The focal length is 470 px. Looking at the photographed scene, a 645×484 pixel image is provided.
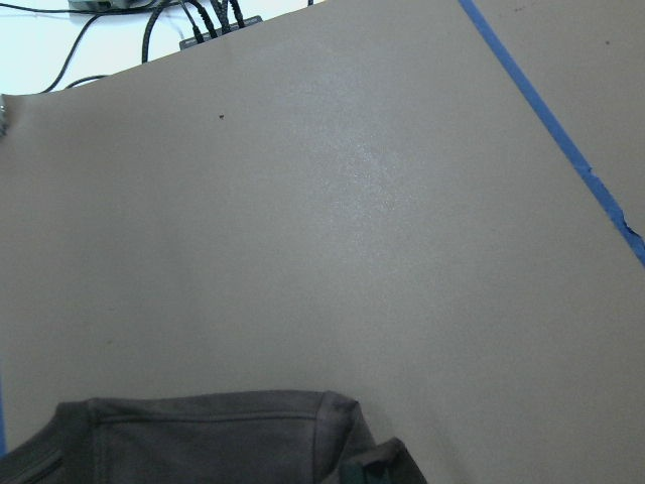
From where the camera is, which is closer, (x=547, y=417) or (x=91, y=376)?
(x=547, y=417)

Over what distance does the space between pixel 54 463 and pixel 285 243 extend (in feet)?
0.60

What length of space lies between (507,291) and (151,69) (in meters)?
0.32

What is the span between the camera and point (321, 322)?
0.935 feet

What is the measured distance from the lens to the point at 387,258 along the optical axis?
0.30 metres

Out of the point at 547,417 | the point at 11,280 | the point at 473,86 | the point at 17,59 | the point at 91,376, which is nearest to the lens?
the point at 547,417

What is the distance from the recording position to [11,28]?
1.829ft

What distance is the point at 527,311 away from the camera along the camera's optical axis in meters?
0.28

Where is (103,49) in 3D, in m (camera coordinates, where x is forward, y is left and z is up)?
(0.531, 0.252, 0.218)

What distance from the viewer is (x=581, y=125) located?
325 millimetres

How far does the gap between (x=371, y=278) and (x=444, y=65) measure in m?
0.18

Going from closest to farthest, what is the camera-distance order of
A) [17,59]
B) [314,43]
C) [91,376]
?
1. [91,376]
2. [314,43]
3. [17,59]

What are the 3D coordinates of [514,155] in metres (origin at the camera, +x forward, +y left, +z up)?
(0.320, -0.131, 0.058)

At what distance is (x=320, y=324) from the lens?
0.28 m

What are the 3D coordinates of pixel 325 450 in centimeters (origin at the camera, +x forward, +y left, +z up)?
(25.6, -0.1, -11.5)

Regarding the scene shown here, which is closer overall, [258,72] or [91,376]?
[91,376]

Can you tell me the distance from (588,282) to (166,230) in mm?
271

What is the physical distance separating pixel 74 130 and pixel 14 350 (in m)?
0.17

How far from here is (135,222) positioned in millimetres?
322

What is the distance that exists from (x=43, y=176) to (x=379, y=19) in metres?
0.29

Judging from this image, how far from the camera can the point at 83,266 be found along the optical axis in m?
0.31

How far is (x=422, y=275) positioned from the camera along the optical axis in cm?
29.1
